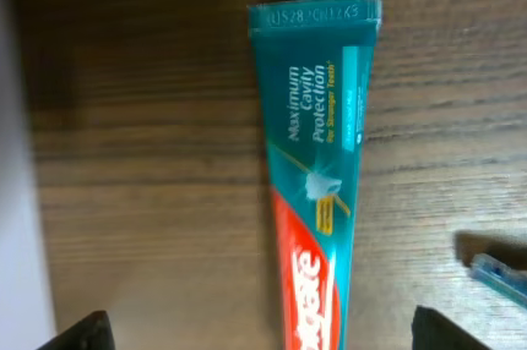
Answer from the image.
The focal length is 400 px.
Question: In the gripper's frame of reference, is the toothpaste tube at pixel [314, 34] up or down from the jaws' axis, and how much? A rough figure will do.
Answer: Go 0.06 m up.

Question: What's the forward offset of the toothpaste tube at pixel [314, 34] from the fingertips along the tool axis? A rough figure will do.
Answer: 0.04 m.

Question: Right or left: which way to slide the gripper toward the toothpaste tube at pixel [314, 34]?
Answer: For the toothpaste tube at pixel [314, 34], it's right.

